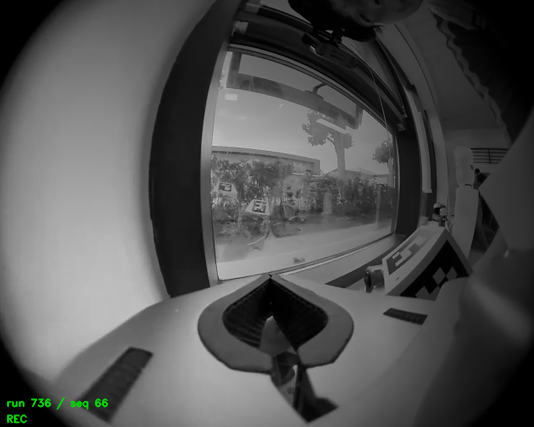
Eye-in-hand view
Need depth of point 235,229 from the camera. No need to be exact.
252 mm
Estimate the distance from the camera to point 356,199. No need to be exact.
384 mm
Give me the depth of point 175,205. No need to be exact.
87 mm
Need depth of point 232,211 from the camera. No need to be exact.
245 mm
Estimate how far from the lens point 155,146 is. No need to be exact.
76 mm
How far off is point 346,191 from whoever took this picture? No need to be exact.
360 mm
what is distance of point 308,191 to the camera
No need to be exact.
308 mm
